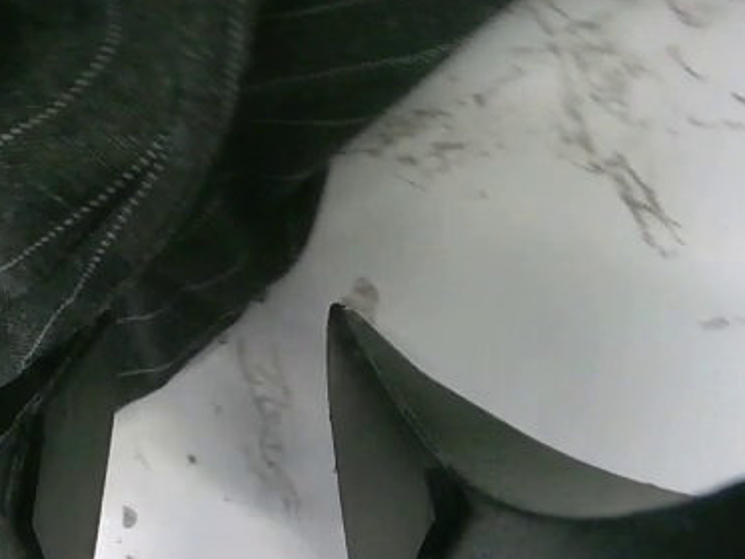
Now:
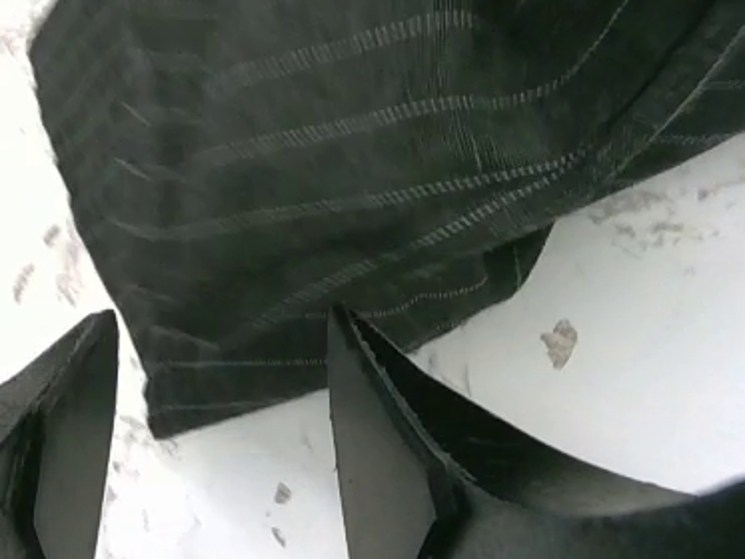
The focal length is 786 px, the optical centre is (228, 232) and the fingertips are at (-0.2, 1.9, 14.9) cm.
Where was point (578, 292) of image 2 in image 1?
[370, 241]
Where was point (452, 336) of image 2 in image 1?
[257, 315]
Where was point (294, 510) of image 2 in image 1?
[141, 534]
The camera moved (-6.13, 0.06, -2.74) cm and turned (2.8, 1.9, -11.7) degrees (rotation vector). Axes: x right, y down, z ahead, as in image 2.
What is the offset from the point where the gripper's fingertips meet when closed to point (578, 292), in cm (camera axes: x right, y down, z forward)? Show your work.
Same point in image 1: (370, 241)
Lens distortion: small
Without the rotation = (370, 241) rotated by (-2.8, -1.9, 11.7) degrees = (335, 305)
Disparity in x = 335 - 578 = -243 px
Pixels from centre = 335 - 228 = 107 px
Depth = (focal length * move right - pixels from centre * move ahead) / disparity = (786 * (-6.13) - 107 * (-2.74)) / (-243) = (-4818.18 - (-293.18)) / (-243) = -4525 / (-243) = 18.6 cm
Right of the camera = (x - centre x) * depth / focal length = (578 - 228) * 18.6 / 786 = 8.3 cm
Down from the camera = (y - centre y) * depth / focal length = (292 - 232) * 18.6 / 786 = 1.4 cm
From the fingertips = (right, down, depth) - fingertips = (8.3, 1.4, 18.6) - (-0.2, 1.9, 14.9) = (8.5, -0.5, 3.7) cm
Would closing now pinch that exact spot? no
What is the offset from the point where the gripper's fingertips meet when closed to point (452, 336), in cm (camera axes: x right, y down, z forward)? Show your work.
Same point in image 1: (257, 315)
Lens distortion: small
Without the rotation = (257, 315) rotated by (-2.8, -1.9, 11.7) degrees = (210, 355)
Disparity in x = 210 - 452 = -242 px
Pixels from centre = 210 - 228 = -18 px
Depth = (focal length * move right - pixels from centre * move ahead) / disparity = (786 * (-6.13) - (-18) * (-2.74)) / (-242) = (-4818.18 - 49.32) / (-242) = -4867.5 / (-242) = 20.1 cm
Right of the camera = (x - centre x) * depth / focal length = (452 - 228) * 20.1 / 786 = 5.7 cm
Down from the camera = (y - centre y) * depth / focal length = (336 - 232) * 20.1 / 786 = 2.7 cm
From the fingertips = (right, down, depth) - fingertips = (5.7, 2.7, 20.1) - (-0.2, 1.9, 14.9) = (5.9, 0.8, 5.2) cm
Would closing now pinch that exact spot? no
